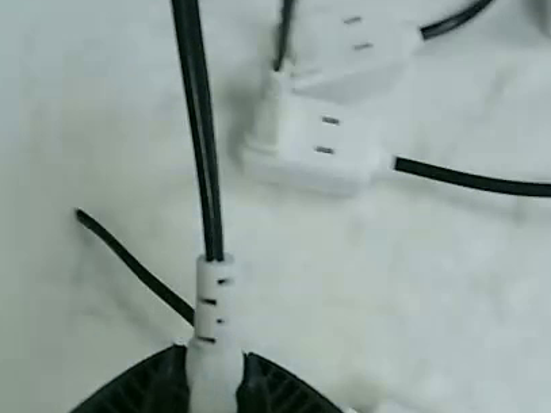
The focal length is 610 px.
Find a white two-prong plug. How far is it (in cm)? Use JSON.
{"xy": [309, 144], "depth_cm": 24.0}
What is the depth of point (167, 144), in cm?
26.0
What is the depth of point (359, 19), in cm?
25.6
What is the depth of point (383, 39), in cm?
25.1
